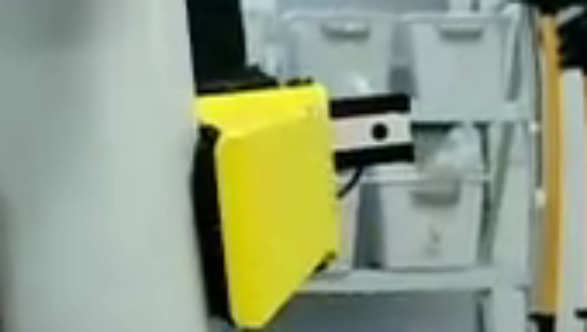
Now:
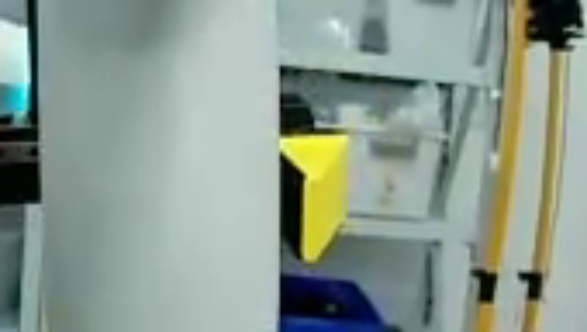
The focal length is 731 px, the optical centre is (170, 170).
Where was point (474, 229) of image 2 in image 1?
[525, 272]
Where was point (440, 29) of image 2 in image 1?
[469, 67]
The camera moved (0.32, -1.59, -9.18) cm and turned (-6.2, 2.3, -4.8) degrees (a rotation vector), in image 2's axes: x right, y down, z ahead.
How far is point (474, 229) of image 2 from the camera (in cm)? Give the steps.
Match in image 1: (525, 272)
Lens distortion: too large to triangulate
Depth ≈ 182.4 cm
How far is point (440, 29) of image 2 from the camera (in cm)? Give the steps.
Match in image 1: (469, 67)
Lens distortion: too large to triangulate
Depth ≈ 183.5 cm
